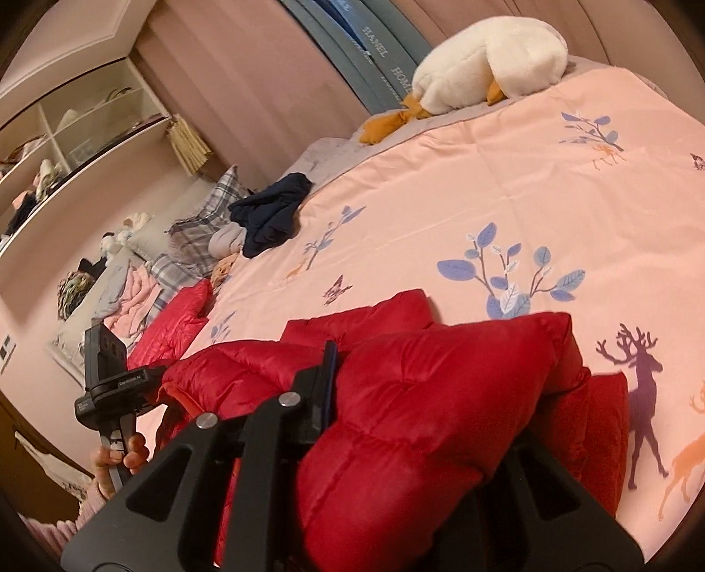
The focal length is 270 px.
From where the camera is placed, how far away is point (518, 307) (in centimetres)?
19.7

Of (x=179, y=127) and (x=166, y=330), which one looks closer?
(x=166, y=330)

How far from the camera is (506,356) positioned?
0.07 meters

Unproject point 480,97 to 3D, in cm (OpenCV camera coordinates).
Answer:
(33.1, -47.5, 52.8)

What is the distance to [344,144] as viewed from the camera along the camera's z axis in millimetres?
1214

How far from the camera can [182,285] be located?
96.7 centimetres

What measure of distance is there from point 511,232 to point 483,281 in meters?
0.08

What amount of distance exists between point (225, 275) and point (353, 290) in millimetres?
737

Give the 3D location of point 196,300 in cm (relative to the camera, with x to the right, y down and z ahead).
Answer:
(-50.2, 6.8, 76.9)

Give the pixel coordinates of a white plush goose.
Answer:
[480,57]

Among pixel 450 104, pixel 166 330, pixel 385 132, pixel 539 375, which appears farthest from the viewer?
pixel 385 132

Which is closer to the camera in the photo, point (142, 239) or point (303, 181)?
point (303, 181)

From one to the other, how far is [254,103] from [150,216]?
911 mm

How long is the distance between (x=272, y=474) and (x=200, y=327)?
795 millimetres

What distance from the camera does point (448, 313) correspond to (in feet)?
0.81

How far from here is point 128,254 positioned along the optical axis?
1.11 m

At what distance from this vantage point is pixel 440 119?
567 mm

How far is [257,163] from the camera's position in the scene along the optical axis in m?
1.55
